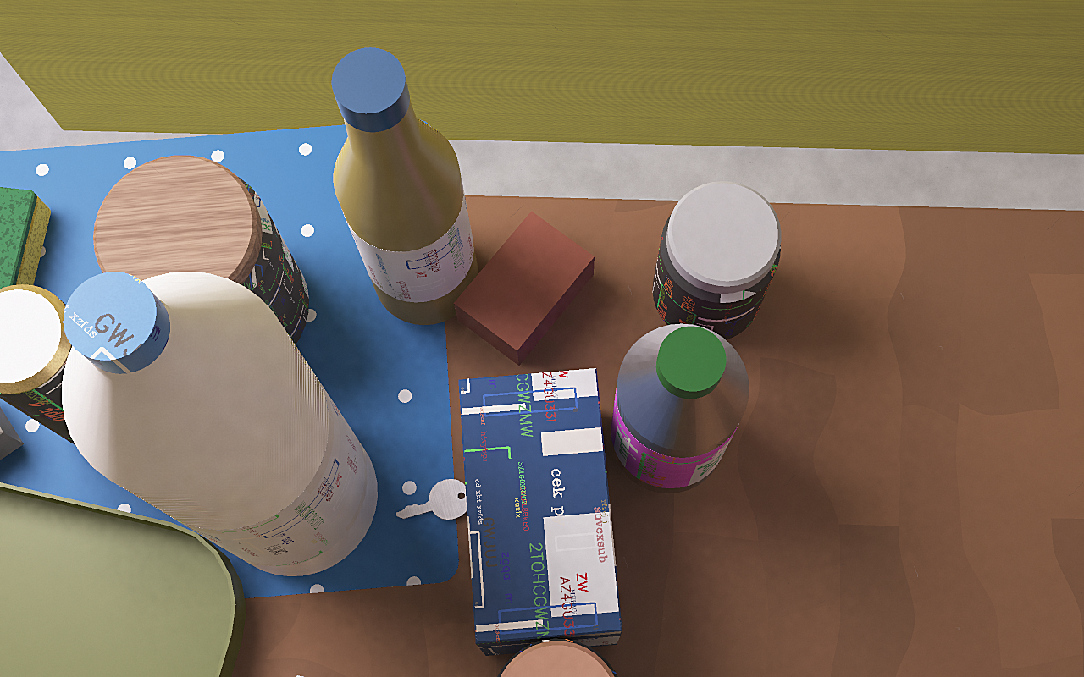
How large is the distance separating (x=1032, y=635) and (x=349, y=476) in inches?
14.37

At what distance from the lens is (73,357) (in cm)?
48.5

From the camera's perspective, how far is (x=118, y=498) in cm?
72.6

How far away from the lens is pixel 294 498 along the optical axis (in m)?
0.565

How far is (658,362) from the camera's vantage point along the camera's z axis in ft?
1.920

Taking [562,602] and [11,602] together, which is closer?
[562,602]

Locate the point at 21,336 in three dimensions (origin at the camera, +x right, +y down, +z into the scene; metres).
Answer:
(-0.240, -0.001, 0.613)

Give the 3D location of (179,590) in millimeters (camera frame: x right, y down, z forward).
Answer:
(-193, 134, 708)

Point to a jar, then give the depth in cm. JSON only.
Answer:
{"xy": [716, 258], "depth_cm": 66.1}

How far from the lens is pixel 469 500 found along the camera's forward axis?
0.640 metres

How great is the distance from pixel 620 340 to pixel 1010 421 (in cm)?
21.8

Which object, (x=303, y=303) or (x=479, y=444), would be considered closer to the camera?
(x=479, y=444)

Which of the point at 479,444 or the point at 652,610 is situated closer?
the point at 479,444

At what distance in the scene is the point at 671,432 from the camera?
0.614 m

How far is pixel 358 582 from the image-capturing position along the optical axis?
0.710 m

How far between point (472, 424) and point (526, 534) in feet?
0.198

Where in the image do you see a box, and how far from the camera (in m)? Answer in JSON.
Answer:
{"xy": [539, 511], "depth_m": 0.638}

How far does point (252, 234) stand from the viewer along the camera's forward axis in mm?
637

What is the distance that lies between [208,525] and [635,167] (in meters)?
1.008
